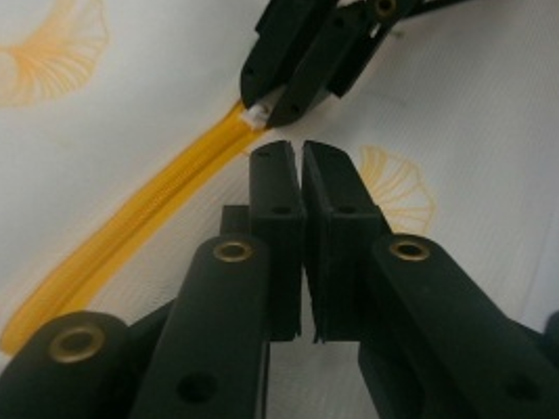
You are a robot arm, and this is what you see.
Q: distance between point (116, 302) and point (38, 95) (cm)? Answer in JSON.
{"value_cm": 7.9}
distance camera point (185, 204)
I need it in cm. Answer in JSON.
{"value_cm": 12.5}
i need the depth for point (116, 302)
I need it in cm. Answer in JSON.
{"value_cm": 10.9}
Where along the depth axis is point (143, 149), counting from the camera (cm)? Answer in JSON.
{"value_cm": 13.0}
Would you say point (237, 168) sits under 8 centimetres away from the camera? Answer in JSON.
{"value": false}
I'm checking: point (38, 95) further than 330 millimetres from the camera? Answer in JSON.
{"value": false}
